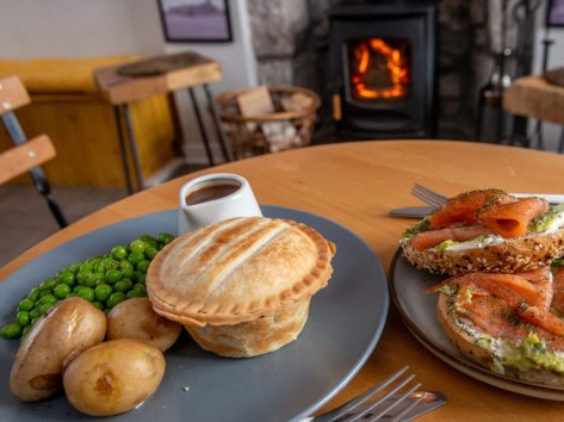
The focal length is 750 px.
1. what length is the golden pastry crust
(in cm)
10.9 centimeters.
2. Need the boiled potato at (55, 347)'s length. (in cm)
6.4 centimeters.
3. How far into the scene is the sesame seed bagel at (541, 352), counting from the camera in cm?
39.2 centimeters.
